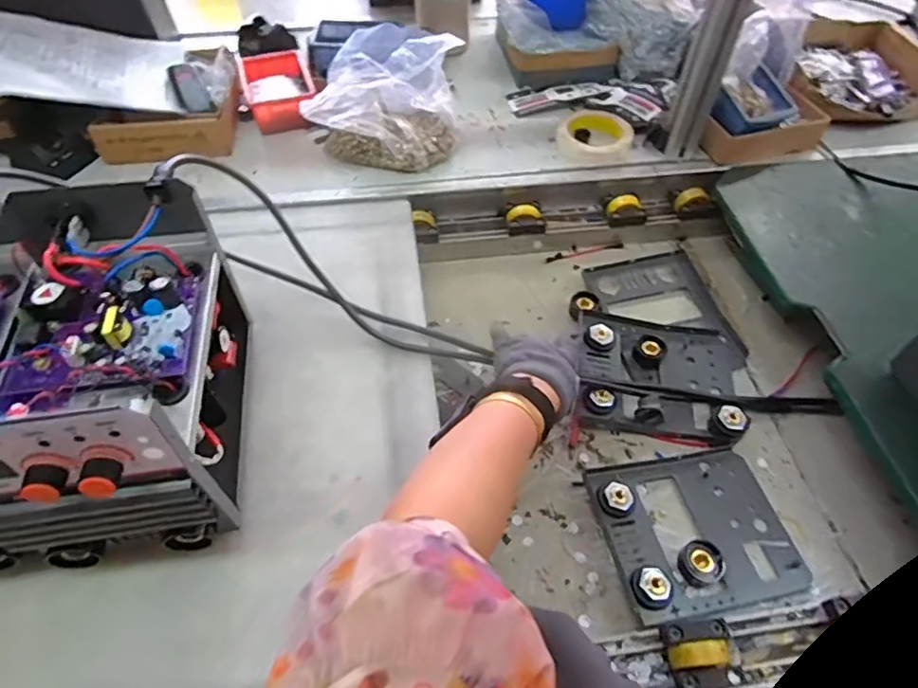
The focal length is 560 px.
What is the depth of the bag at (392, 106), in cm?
72.6
